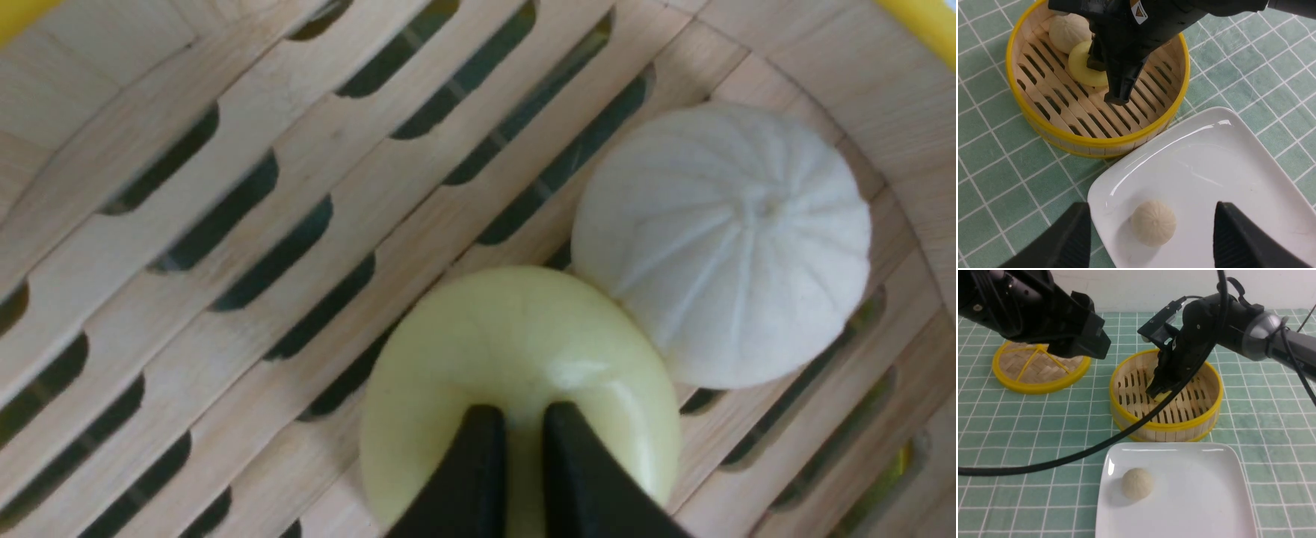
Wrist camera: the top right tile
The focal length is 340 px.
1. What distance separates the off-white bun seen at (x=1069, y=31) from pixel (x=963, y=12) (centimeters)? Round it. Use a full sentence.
The off-white bun seen at (x=1069, y=31) and pixel (x=963, y=12) are 18 cm apart.
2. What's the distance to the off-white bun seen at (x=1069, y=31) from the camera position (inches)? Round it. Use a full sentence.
From the viewpoint of this photo, the off-white bun seen at (x=1069, y=31) is 17 in away.
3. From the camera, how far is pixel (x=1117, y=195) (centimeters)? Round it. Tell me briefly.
The z-distance from the camera to pixel (x=1117, y=195) is 41 cm.
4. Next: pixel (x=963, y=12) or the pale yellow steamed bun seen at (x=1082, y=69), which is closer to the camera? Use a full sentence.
Between pixel (x=963, y=12) and the pale yellow steamed bun seen at (x=1082, y=69), the one that comes first in depth is the pale yellow steamed bun seen at (x=1082, y=69).
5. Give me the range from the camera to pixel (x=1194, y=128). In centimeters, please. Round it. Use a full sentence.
From where the picture was taken, pixel (x=1194, y=128) is about 45 cm away.
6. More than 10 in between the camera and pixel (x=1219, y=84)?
Yes.
